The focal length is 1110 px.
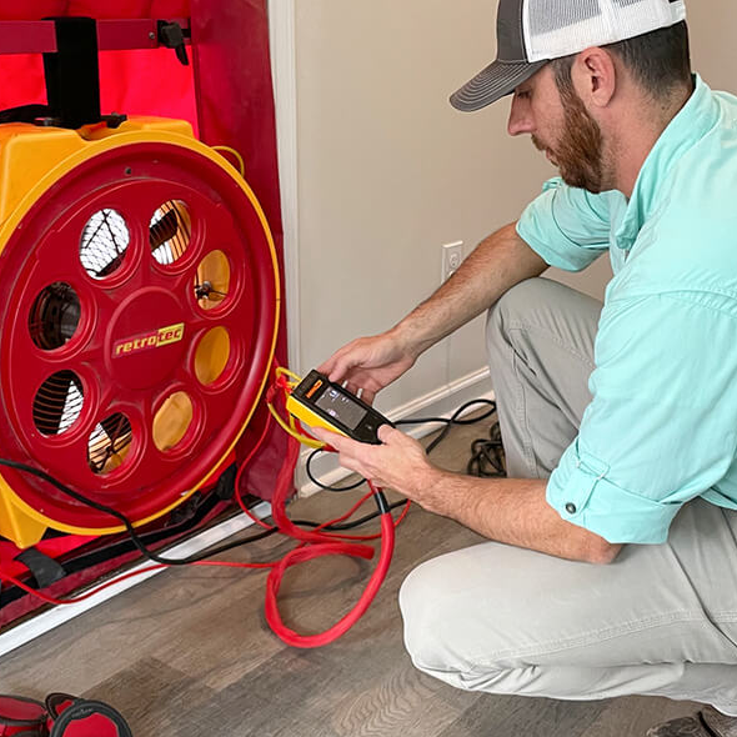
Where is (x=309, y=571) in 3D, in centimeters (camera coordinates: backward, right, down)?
(-205, -11, 37)

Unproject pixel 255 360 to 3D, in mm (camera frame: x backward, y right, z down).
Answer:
(-2081, -212, -15)

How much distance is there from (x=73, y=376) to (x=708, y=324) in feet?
3.47

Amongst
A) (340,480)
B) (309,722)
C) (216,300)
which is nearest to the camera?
(309,722)

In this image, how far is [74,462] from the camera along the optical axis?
70.7 inches

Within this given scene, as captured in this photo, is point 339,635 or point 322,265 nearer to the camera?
point 339,635

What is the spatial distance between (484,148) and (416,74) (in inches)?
13.9

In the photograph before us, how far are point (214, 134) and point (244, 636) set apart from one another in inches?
35.5

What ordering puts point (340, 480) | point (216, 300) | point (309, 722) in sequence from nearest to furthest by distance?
1. point (309, 722)
2. point (216, 300)
3. point (340, 480)

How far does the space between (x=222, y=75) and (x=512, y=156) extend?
3.45 ft

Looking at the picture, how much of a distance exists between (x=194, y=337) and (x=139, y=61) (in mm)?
501

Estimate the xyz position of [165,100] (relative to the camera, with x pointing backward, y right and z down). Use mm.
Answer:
(-2029, -372, -491)

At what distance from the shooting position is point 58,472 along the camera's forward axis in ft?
5.85

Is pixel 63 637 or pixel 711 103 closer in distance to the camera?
pixel 711 103

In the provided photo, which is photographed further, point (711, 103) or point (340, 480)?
point (340, 480)

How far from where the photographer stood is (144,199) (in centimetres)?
179

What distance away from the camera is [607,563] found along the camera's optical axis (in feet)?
4.52

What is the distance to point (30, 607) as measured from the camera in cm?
186

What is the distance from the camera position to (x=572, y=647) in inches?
54.2

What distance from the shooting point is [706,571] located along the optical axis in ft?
4.59

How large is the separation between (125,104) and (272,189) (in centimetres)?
30

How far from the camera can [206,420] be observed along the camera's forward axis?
2022 mm

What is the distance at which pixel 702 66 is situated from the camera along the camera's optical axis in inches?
141
